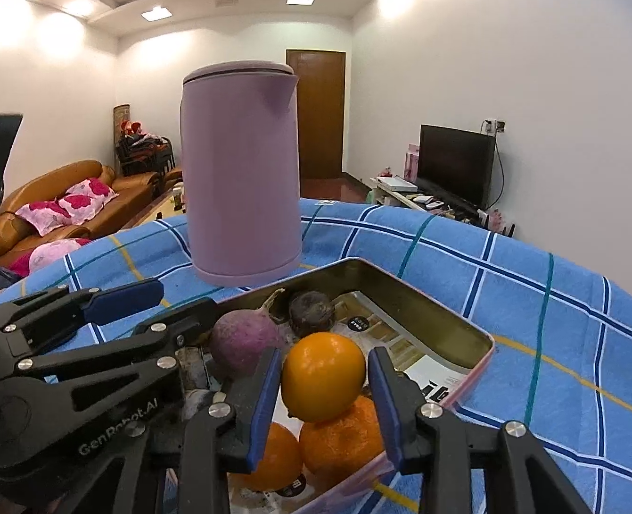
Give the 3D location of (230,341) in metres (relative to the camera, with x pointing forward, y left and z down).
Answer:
(0.163, 0.052, 0.050)

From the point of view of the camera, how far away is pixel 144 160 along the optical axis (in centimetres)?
317.4

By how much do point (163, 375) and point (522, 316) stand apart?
10.73 inches

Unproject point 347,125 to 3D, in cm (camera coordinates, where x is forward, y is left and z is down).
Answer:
(401.3, -46.0, -197.1)

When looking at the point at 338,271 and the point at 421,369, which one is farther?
the point at 338,271

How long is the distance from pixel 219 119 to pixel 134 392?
0.237m

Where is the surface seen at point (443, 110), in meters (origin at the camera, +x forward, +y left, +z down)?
(1.840, -0.951, -1.130)

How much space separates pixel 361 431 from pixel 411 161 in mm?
2401

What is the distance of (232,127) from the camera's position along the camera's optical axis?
236mm

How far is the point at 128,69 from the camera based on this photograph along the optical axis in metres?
2.954

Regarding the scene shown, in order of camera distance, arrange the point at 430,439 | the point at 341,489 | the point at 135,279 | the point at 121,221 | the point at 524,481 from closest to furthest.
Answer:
the point at 524,481
the point at 430,439
the point at 341,489
the point at 135,279
the point at 121,221

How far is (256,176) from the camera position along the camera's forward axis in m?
0.262

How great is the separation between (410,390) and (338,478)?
6.0 centimetres

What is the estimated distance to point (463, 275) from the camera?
0.257 meters

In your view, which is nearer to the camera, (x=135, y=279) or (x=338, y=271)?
(x=338, y=271)

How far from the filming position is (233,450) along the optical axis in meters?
0.062

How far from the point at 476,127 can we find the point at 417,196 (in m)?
0.656

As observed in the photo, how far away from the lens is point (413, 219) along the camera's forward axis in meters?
0.327

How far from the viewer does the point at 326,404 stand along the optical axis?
10.2 cm

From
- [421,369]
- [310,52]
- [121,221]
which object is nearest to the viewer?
[421,369]

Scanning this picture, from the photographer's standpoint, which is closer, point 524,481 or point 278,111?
point 524,481

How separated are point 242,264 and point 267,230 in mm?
44

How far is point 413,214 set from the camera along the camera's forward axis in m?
0.335
